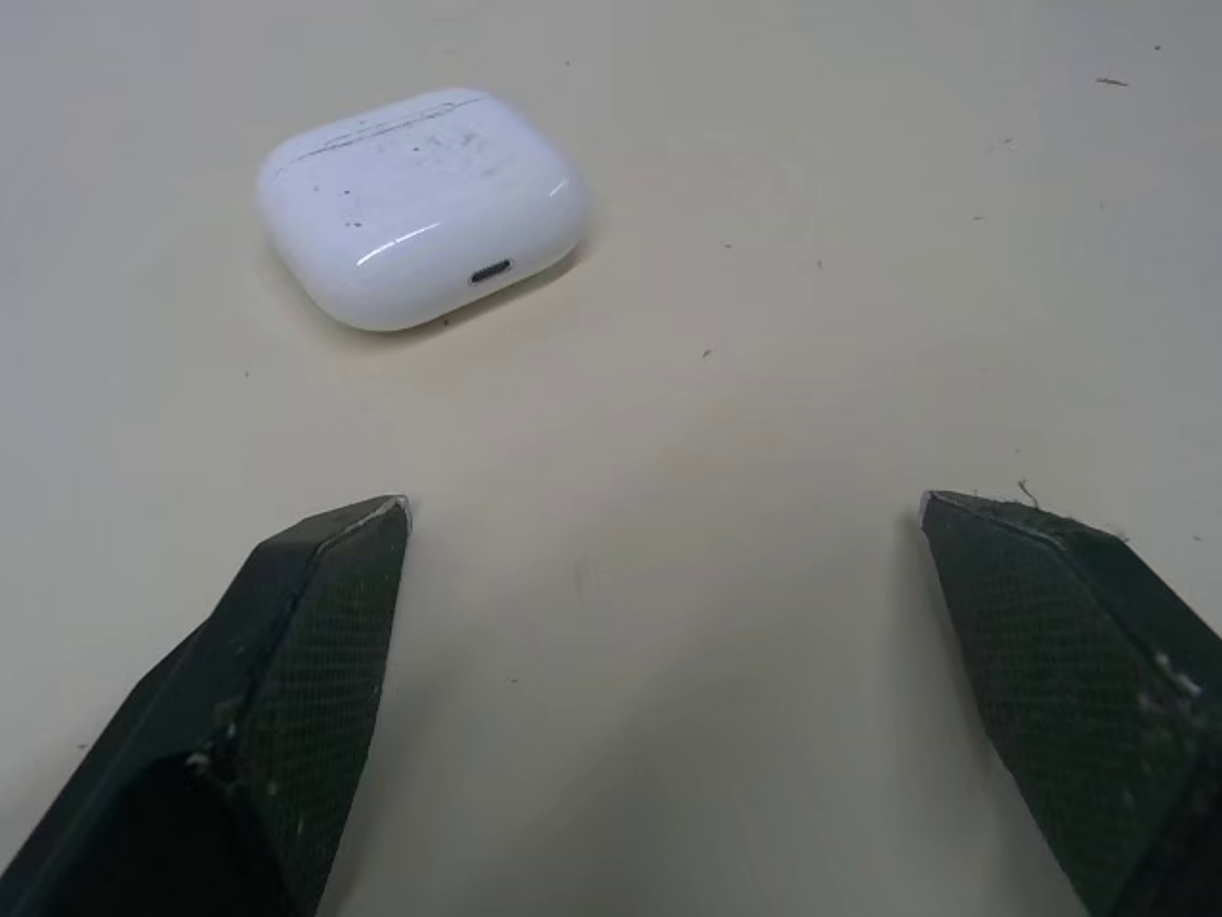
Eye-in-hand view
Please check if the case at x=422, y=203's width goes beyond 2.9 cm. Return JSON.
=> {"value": true}
